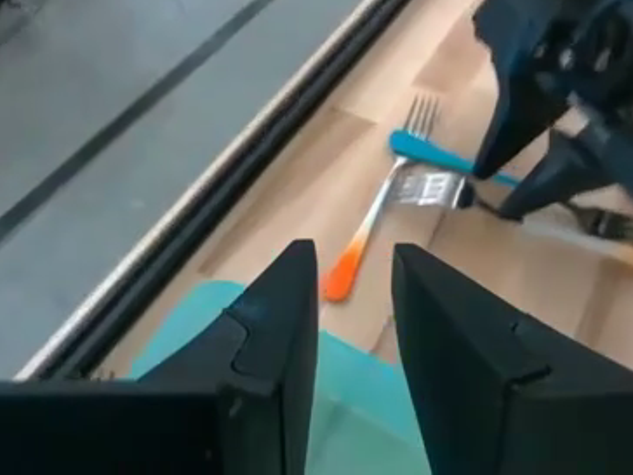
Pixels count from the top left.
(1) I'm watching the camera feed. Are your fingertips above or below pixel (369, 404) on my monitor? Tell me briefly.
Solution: In the photo, the fingertips are above pixel (369, 404).
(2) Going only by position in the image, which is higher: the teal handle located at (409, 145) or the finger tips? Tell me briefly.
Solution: In the image, the teal handle located at (409, 145) appears higher than the finger tips.
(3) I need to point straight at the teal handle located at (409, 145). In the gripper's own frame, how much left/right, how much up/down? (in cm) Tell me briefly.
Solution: You'd move 6.6 centimetres right and 7.0 centimetres down.
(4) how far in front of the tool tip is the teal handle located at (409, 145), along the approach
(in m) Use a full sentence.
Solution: Along the gripper's pointing direction, the teal handle located at (409, 145) lies ahead of the fingertips by 0.297 metres.
